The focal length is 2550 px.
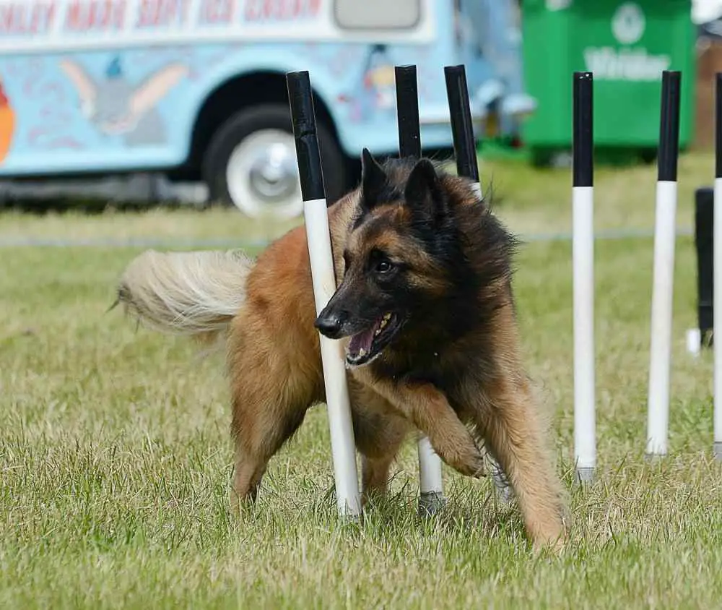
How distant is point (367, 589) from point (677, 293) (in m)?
13.3

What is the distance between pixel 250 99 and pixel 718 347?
16.7 meters

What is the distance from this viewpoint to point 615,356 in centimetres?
1499

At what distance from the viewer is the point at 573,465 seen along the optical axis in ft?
32.4

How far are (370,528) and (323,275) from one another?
0.80m

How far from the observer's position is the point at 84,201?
98.1ft

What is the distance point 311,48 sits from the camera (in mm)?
25297

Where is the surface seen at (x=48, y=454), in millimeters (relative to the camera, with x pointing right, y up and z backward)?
(-1208, -580, -9875)

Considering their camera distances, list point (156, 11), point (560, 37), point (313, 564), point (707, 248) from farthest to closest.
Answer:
point (560, 37) → point (156, 11) → point (707, 248) → point (313, 564)

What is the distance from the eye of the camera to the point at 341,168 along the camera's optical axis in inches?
1003

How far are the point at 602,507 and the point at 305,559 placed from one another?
1.88 m

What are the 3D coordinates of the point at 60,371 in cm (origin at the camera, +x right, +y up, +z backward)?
(-164, -36, -1395)

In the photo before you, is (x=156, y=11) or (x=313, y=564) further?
(x=156, y=11)

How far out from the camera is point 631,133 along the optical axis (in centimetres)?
3462

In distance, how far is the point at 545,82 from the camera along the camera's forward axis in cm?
3444

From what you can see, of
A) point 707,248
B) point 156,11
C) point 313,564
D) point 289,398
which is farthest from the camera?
point 156,11

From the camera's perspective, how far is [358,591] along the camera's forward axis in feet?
22.3

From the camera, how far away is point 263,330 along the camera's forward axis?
29.2 feet

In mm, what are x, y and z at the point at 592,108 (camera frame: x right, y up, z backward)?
(847, 718, -9344)

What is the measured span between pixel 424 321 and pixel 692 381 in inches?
234

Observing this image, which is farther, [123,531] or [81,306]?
[81,306]

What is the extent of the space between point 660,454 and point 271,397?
81.1 inches

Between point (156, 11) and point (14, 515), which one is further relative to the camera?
point (156, 11)
